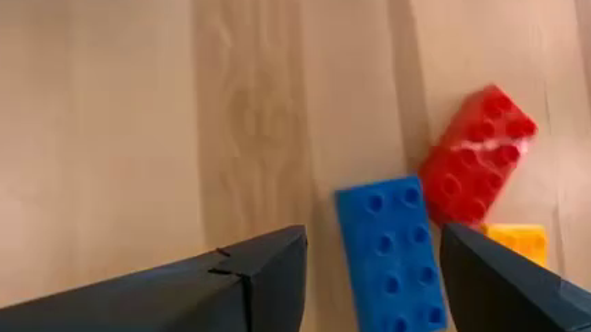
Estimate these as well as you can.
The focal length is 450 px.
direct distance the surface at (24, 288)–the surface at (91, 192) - 4 centimeters
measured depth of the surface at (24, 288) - 16 centimeters
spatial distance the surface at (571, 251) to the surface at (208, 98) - 20 centimeters
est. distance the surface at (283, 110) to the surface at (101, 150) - 7 centimeters
